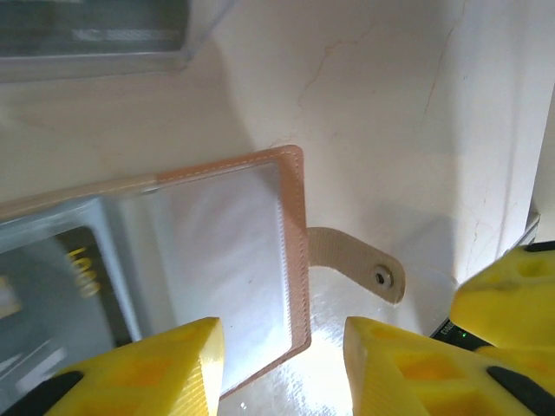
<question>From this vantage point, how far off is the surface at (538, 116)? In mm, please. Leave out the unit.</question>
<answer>398</answer>
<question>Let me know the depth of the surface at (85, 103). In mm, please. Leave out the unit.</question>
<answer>97</answer>
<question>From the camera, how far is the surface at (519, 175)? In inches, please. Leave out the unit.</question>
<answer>15.9</answer>
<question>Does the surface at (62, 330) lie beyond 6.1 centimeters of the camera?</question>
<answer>yes</answer>
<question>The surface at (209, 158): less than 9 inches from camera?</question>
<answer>yes</answer>
